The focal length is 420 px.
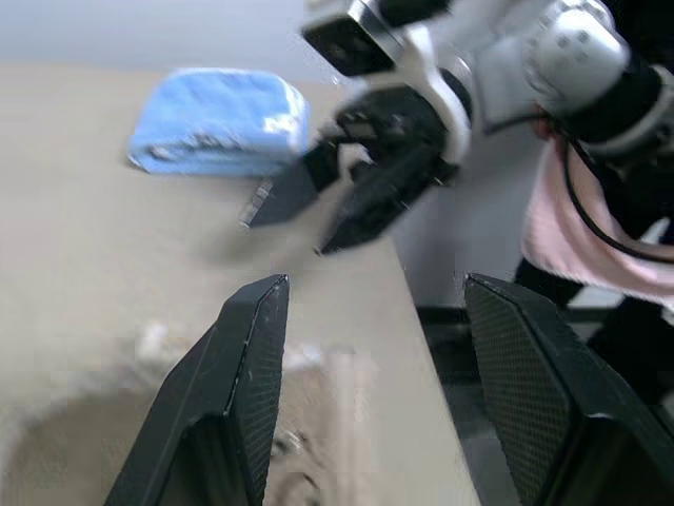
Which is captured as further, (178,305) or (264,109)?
(264,109)

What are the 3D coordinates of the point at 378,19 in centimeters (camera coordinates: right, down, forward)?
(2.1, -12.0, 20.9)

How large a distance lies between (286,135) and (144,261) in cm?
17.2

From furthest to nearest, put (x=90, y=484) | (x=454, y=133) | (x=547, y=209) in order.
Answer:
(x=547, y=209)
(x=454, y=133)
(x=90, y=484)

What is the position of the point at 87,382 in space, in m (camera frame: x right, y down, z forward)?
(-0.124, 0.063, 0.204)

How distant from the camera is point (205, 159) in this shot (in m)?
0.380

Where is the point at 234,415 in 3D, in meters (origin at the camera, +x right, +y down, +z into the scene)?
(-0.015, 0.024, 0.061)

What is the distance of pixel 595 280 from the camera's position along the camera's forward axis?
0.587 m

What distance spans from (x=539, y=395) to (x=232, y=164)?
0.357 metres

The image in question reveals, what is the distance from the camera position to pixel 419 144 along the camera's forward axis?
0.728 ft

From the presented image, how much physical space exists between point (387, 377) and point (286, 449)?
69mm

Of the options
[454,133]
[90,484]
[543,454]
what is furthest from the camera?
[454,133]

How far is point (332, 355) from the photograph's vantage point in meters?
0.239

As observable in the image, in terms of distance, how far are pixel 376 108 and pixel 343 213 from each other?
0.245 feet

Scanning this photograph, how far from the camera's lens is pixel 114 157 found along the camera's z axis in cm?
36.8

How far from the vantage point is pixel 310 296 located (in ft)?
0.894

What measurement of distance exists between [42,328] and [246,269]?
0.120m

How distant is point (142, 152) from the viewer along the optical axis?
36.5 centimetres

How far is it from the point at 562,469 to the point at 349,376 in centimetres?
17.4

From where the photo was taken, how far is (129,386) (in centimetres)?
20.5

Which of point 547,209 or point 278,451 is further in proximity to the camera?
point 547,209

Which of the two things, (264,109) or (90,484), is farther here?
(264,109)

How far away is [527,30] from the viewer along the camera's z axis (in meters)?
0.243
